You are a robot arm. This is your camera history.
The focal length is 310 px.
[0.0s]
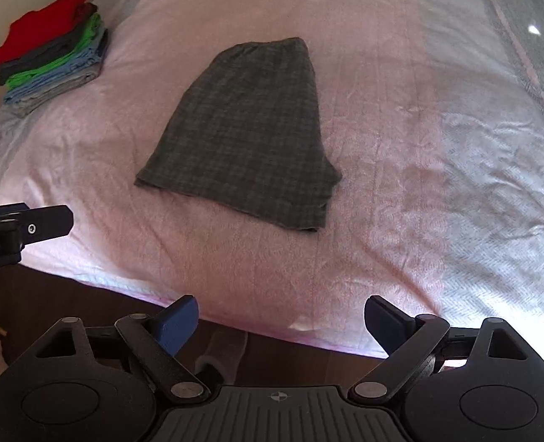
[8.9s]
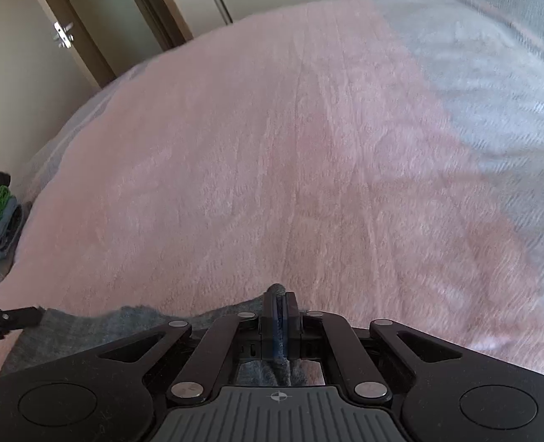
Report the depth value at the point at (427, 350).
approx. 70 millimeters
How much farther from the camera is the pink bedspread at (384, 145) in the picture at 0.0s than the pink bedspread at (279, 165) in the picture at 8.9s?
102 millimeters
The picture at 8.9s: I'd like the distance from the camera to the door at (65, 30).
approx. 1311 millimeters
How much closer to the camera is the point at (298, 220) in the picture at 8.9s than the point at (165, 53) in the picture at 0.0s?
350 millimeters
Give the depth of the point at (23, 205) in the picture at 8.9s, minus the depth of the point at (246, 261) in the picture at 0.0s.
182 millimeters
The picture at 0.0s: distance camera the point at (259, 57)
approx. 515 millimeters
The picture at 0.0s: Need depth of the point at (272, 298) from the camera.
approx. 354 millimeters
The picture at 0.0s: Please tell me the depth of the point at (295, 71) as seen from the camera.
approx. 484 millimeters
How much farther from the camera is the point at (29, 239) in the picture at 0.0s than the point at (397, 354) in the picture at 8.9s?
62 millimeters
